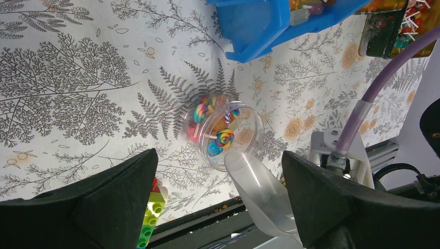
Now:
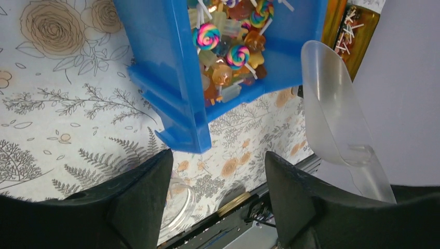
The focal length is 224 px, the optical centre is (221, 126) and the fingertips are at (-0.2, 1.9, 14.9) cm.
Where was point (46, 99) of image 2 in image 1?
[140, 9]
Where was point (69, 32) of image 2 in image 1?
out of view
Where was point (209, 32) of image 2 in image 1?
out of view
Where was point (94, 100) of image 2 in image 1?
[175, 18]
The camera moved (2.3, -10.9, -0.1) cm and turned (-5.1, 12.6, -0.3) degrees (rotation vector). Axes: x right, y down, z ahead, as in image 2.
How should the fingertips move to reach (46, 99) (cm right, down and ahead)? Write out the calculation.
Match in image 1: (140, 9)
Lens distortion: small
With the camera's turn undone = (140, 9) rotated by (5.1, -12.6, 0.3) degrees = (72, -35)
Shift in y = -35 - 99 = -134 px
Pixels from centre = -35 - 126 = -161 px
Depth = (focal length * move down - pixels from centre * move ahead) / shift = (224 * (-10.9) - (-161) * (-0.1)) / (-134) = (-2441.6 - 16.1) / (-134) = -2457.7 / (-134) = 18.3 cm
Right of the camera: about -14.5 cm
Down from the camera: about -2.3 cm
From the fingertips = (right, down, depth) - fingertips = (-14.5, -2.3, 18.3) - (-0.2, 1.9, 14.9) = (-14.3, -4.2, 3.4) cm
Would closing now pinch that exact spot? no
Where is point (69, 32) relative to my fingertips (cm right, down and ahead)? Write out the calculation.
Match in image 1: out of view, so can't triangulate
Estimated depth: about 17.2 cm
Right of the camera: about -11.8 cm
Down from the camera: about -7.4 cm
From the fingertips = (right, down, depth) - fingertips = (-11.8, -7.4, 17.2) - (-0.2, 1.9, 14.9) = (-11.6, -9.3, 2.3) cm
Would closing now pinch that exact spot? no
